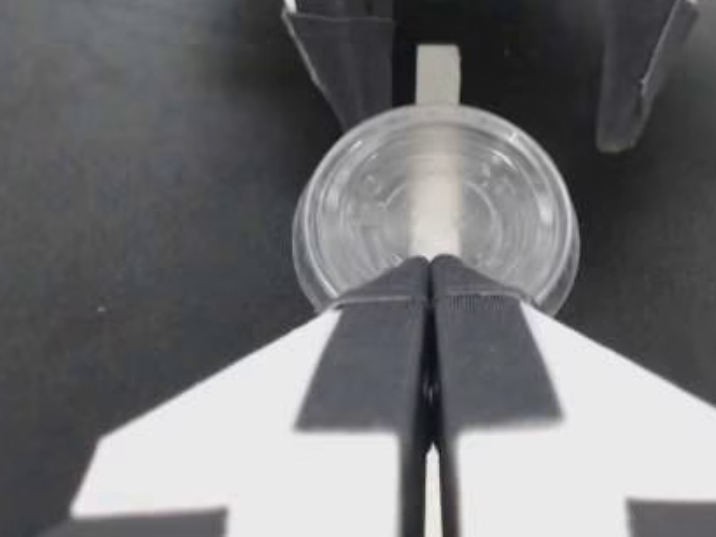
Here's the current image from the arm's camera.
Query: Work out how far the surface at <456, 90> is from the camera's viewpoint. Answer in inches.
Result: 8.9 inches
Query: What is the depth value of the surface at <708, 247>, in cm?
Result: 21.0 centimeters
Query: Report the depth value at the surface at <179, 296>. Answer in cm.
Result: 21.2 centimeters
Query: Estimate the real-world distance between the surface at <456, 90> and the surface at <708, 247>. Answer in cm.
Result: 5.9 centimeters
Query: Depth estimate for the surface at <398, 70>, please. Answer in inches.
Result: 9.1 inches
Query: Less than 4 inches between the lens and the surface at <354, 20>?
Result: no
